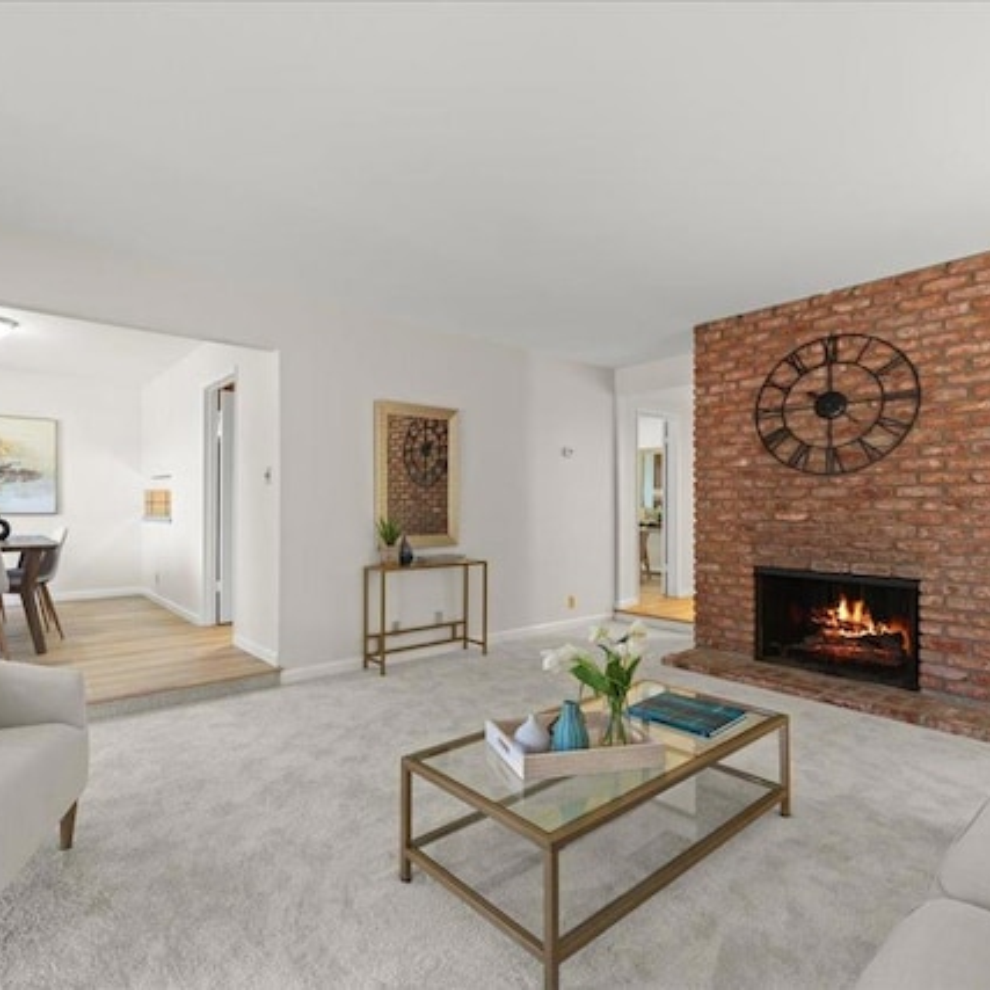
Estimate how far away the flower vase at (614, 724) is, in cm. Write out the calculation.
Edges: (613, 696), (616, 745)
Physical size ≈ 15.4 cm
Apparent size = √((616 - 613)² + (745 - 696)²) = 49 px
Focal length ≈ 640 px
Distance from the camera = focal length × physical size / apparent size = 640 × 15.4 / 49 = 201.1 cm
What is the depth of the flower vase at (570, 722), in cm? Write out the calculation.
Edges: (569, 699), (569, 751)
Physical size ≈ 15.7 cm
Apparent size = 751 - 699 = 52 px
Distance from the camera = focal length × physical size / apparent size = 640 × 15.7 / 52 = 193.2 cm
